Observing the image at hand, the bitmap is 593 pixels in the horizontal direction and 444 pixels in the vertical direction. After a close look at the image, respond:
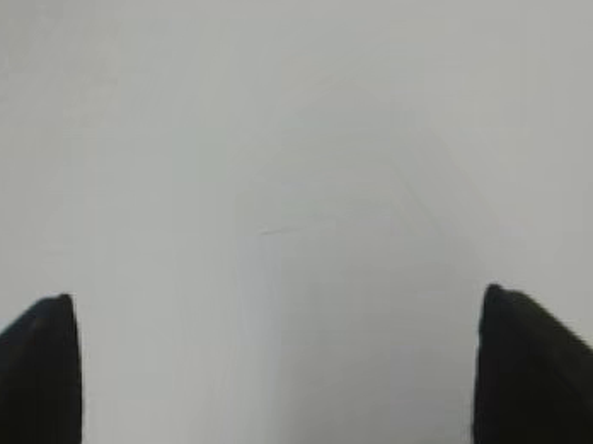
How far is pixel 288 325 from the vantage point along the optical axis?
37.2cm

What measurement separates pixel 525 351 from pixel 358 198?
1.000 feet

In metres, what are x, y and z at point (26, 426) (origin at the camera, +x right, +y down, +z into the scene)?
(-0.031, 0.023, 0.097)

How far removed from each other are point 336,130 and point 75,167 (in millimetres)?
137

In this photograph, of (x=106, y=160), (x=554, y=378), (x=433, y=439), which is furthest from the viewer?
(x=106, y=160)

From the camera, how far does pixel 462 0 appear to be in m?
0.47

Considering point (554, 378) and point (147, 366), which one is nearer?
point (554, 378)

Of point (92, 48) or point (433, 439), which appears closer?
point (433, 439)

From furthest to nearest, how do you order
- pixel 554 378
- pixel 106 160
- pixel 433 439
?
1. pixel 106 160
2. pixel 433 439
3. pixel 554 378

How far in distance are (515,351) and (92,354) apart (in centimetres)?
29.9

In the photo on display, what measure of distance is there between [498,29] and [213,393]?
24.8 cm

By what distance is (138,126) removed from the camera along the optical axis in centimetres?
44.3

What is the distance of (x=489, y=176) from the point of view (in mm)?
403

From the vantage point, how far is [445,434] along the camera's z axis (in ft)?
1.11

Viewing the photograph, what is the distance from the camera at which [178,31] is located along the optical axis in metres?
0.48

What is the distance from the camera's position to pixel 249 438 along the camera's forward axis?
1.140 ft

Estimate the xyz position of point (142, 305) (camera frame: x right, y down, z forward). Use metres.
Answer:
(-0.071, 0.038, 0.385)

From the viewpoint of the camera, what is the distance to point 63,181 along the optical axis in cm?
42.8

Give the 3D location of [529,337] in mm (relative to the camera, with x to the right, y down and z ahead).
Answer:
(28, 14, 103)

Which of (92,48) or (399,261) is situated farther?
(92,48)

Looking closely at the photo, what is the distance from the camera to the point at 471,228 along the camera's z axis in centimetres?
38.8
